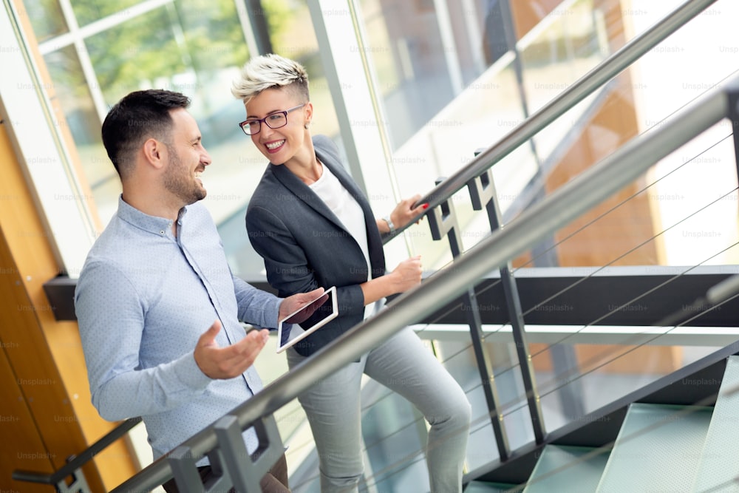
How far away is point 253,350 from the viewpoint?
4.99 ft

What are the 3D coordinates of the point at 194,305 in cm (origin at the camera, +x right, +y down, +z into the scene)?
(-43, 14, 178)

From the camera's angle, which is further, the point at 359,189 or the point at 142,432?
the point at 142,432

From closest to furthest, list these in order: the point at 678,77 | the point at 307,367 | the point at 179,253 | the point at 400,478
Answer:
the point at 307,367, the point at 179,253, the point at 678,77, the point at 400,478

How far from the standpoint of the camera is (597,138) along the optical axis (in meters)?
3.02

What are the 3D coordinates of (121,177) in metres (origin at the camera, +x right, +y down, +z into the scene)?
(-0.61, -0.17, 1.79)

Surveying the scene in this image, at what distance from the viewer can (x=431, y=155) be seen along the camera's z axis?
351 centimetres

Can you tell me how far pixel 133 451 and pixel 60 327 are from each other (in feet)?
2.28

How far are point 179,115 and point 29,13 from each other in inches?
75.1

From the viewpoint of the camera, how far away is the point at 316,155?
6.91 feet

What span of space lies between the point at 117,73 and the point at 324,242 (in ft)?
7.96

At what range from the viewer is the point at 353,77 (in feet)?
9.85

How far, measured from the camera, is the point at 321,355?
4.18 feet

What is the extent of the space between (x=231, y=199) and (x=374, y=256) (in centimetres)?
241

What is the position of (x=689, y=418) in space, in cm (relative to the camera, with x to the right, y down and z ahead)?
(89, 48, 202)

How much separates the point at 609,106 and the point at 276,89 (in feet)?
5.24

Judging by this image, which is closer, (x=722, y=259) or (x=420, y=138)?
(x=722, y=259)

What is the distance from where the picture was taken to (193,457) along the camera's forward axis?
137 cm

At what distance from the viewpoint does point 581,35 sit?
9.53 ft

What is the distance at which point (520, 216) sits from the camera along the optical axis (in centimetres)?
107

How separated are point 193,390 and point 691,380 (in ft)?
4.35

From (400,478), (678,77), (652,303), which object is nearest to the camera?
(652,303)

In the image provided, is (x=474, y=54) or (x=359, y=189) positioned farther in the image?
(x=474, y=54)
